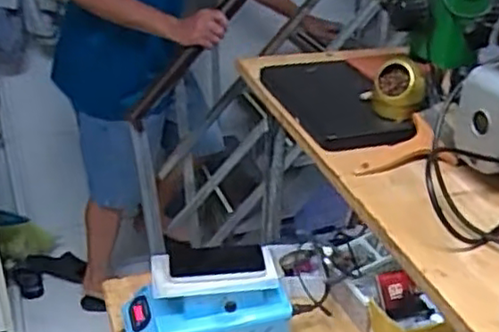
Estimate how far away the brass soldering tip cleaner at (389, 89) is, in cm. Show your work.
Endpoints: (419, 64), (379, 117)
Real span ≈ 8.6 cm
Span in pixels = √((419 - 379)² + (117 - 64)²) = 66 px
Focal length ≈ 670 px
Distance from the camera = focal length · real span / span in pixels = 670 · 8.6 / 66 = 87.3 cm
